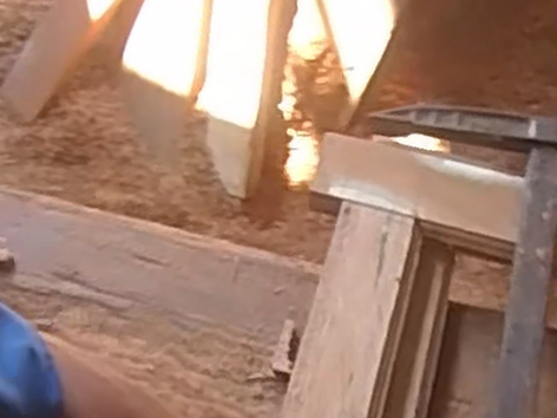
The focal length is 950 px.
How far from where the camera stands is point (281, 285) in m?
0.799

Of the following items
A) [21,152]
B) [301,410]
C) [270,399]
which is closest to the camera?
[301,410]

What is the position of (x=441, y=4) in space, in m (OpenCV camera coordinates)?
(0.238, -0.298, 1.360)

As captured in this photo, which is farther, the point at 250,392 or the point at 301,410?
the point at 250,392

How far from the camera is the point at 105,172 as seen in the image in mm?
1501

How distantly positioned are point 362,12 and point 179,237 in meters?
0.613

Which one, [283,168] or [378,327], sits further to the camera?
[283,168]

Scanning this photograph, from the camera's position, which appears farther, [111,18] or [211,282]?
[111,18]

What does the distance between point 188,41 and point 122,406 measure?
1.021 meters

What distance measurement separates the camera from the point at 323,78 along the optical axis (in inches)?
54.11

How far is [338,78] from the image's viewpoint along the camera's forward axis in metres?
1.368

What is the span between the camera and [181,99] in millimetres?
1442

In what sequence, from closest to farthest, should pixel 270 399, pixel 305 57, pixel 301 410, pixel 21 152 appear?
pixel 301 410 < pixel 270 399 < pixel 305 57 < pixel 21 152

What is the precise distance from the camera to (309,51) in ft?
4.452

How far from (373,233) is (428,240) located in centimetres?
5.5

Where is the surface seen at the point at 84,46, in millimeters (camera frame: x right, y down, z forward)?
(-309, -259, 1503)

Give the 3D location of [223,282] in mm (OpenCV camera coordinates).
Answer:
(-46, 62, 802)

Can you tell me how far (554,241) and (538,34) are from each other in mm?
671

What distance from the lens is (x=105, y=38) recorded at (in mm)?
1491

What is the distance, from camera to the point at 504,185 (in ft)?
2.512

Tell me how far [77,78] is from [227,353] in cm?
85.9

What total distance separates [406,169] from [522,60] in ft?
2.091

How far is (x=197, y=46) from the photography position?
1.420m
